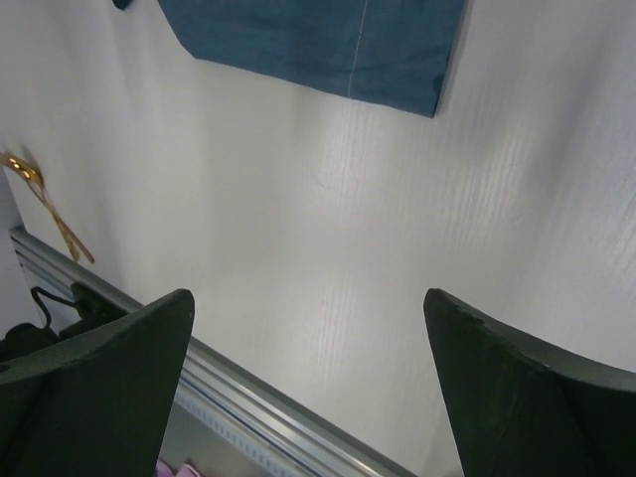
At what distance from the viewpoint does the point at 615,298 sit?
18.9 centimetres

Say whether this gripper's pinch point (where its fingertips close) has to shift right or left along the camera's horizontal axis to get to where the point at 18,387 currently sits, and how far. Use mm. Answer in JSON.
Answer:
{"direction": "left", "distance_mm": 44}

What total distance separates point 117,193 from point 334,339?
11.10 inches

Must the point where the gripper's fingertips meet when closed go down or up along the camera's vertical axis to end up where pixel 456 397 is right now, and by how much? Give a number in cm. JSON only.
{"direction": "down", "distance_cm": 2.8}

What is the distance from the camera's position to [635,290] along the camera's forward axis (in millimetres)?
182

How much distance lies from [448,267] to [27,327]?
0.514 m

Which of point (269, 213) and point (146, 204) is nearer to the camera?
point (269, 213)

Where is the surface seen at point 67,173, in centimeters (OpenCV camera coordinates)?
(-30.3, -8.3, 46.6)

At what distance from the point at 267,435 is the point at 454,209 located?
361mm

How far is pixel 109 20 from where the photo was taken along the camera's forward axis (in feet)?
1.019

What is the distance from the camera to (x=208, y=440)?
0.553 metres

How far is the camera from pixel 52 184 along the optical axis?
505 mm

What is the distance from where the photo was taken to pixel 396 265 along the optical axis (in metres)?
0.253

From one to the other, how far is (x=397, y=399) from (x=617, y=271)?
0.183 meters

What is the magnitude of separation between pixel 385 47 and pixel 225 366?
37.7 cm

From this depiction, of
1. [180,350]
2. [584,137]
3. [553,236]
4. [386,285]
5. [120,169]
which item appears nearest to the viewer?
[180,350]

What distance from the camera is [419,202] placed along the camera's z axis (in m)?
0.224

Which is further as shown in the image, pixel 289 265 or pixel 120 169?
pixel 120 169

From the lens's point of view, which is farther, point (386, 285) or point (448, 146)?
point (386, 285)

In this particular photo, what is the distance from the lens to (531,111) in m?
0.175

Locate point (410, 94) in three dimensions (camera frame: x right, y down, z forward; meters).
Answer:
(0.048, -0.076, 0.200)

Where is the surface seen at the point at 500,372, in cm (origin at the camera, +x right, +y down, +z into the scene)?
(4.3, 3.1, 9.1)

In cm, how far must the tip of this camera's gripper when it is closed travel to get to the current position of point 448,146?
11.3

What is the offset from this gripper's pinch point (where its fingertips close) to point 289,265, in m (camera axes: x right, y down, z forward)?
(-0.019, -0.001, 0.161)

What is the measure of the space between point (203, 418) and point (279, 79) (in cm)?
46.6

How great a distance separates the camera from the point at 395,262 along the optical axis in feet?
0.828

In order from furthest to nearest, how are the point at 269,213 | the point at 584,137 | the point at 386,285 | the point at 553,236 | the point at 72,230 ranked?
the point at 72,230 → the point at 269,213 → the point at 386,285 → the point at 553,236 → the point at 584,137
